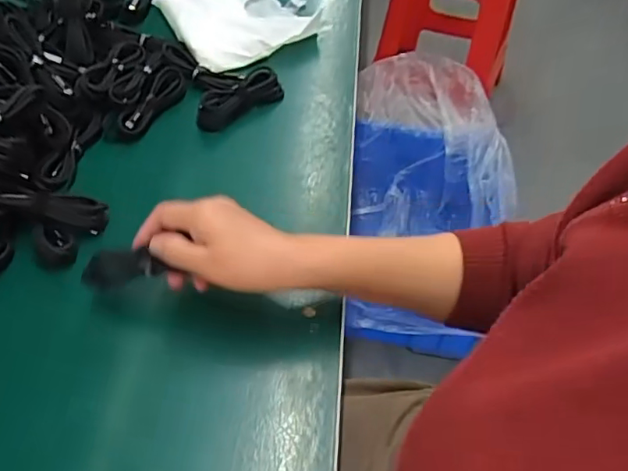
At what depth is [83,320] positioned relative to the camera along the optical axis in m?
0.46

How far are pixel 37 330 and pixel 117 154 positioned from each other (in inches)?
8.93

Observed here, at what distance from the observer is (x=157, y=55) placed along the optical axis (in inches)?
25.93

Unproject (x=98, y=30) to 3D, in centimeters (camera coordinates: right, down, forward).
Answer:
(-26.1, -24.6, 65.6)

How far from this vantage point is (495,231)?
0.45 m

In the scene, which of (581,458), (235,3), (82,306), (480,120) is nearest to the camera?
(581,458)

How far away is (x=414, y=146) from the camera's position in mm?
1545

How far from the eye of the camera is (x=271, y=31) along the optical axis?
0.72 metres

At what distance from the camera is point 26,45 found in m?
0.57

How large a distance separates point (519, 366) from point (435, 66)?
1.48 m

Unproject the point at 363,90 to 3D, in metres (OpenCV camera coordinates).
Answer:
(0.125, -0.387, 1.531)

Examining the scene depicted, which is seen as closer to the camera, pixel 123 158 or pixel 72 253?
pixel 72 253

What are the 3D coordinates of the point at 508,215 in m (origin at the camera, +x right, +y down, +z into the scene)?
(0.458, -0.042, 1.369)

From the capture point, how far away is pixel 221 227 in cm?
39.7

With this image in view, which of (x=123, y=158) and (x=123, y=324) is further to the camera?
(x=123, y=158)

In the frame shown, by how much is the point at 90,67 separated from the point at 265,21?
0.25 meters

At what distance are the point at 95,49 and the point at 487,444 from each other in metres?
0.63

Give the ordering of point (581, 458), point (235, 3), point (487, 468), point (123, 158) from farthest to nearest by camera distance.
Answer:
point (235, 3)
point (123, 158)
point (487, 468)
point (581, 458)

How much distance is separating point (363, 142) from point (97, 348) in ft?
3.86

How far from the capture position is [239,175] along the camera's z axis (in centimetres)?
61.4

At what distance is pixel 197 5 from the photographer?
72.0 cm

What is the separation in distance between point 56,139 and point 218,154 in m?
0.17

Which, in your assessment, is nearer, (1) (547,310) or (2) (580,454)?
(2) (580,454)
